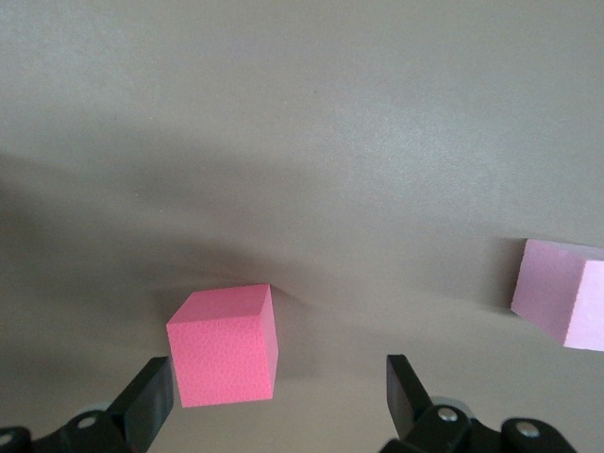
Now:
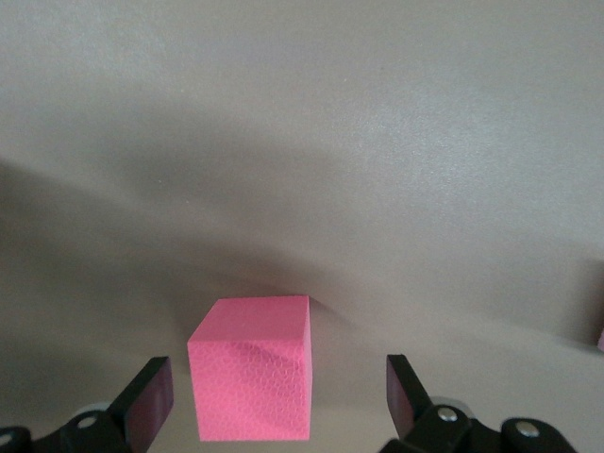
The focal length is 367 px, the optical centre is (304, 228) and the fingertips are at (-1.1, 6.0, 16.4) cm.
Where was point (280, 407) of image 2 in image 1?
[246, 373]
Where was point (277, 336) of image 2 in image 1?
[241, 315]
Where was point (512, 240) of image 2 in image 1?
[434, 225]
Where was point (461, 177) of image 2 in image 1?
[387, 177]
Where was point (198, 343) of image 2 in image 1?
[175, 324]
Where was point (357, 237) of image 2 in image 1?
[306, 231]
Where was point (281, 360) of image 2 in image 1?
[244, 333]
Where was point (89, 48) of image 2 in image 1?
[69, 86]
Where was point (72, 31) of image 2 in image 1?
[54, 73]
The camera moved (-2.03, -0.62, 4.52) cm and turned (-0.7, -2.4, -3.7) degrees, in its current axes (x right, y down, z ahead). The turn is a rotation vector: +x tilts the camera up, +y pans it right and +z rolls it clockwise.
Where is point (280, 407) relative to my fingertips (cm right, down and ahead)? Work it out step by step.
Same point in image 1: (246, 373)
Lens distortion: small
Without the rotation = (246, 373) rotated by (0.7, 2.4, 3.7) degrees = (253, 363)
Disparity in y = 363 - 407 = -44 px
Pixels from centre = 363 - 228 = 135 px
Depth = (focal length * move down - pixels from centre * move ahead) / disparity = (367 * (-0.62) - 135 * 4.52) / (-44) = (-227.54 - 610.2) / (-44) = -837.74 / (-44) = 19.0 cm
Right of the camera = (x - centre x) * depth / focal length = (280 - 304) * 19.0 / 367 = -1.2 cm
Down from the camera = (y - centre y) * depth / focal length = (407 - 228) * 19.0 / 367 = 9.3 cm
Offset = (right, down, depth) - fingertips = (-1.2, 9.3, 19.0) - (-1.1, 6.0, 16.4) = (-0.1, 3.3, 2.6) cm
Is that point where the fingertips would close? no
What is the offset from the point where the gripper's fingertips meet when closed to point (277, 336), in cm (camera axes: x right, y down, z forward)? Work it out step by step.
Same point in image 1: (241, 315)
Lens distortion: small
Without the rotation = (241, 315) rotated by (0.7, 2.4, 3.7) degrees = (252, 306)
Disparity in y = 306 - 336 = -30 px
Pixels from centre = 306 - 228 = 78 px
Depth = (focal length * move down - pixels from centre * move ahead) / disparity = (367 * (-0.62) - 78 * 4.52) / (-30) = (-227.54 - 352.56) / (-30) = -580.1 / (-30) = 19.3 cm
Right of the camera = (x - centre x) * depth / focal length = (277 - 304) * 19.3 / 367 = -1.4 cm
Down from the camera = (y - centre y) * depth / focal length = (336 - 228) * 19.3 / 367 = 5.7 cm
Offset = (right, down, depth) - fingertips = (-1.4, 5.7, 19.3) - (-1.1, 6.0, 16.4) = (-0.3, -0.3, 2.9) cm
Is that point where the fingertips would close? no
